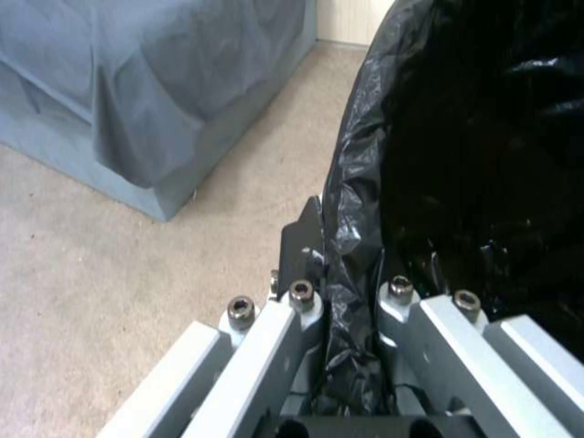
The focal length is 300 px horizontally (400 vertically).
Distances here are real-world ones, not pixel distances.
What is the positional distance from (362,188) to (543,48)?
0.126 m

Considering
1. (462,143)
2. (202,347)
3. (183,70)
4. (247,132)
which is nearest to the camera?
(202,347)

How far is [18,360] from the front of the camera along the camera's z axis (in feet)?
1.629

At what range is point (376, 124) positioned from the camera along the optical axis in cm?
11.4

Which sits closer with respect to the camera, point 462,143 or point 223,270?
point 462,143

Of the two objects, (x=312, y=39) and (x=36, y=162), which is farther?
(x=312, y=39)

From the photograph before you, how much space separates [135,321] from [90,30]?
1.165ft

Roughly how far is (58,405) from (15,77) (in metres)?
0.458

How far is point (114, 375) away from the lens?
464 mm

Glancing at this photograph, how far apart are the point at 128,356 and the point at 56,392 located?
10.7 cm

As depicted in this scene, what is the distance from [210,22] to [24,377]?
0.549 meters

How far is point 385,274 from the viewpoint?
0.105 metres

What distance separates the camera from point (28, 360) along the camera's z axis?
1.623ft

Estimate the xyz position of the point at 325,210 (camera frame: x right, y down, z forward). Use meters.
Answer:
(0.013, -0.004, 0.121)

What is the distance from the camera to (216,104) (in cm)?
61.3

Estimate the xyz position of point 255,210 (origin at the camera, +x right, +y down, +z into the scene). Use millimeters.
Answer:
(-80, -22, 643)

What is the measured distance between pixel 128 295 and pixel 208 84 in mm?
334

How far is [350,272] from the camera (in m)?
0.102

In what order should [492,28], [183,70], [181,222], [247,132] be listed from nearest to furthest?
[492,28], [183,70], [181,222], [247,132]

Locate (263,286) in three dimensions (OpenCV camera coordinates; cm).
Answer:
(-5.2, 8.3, 53.3)

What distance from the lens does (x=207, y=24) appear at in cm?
54.9

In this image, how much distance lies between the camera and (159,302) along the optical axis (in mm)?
535

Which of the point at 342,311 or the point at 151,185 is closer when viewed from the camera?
the point at 342,311
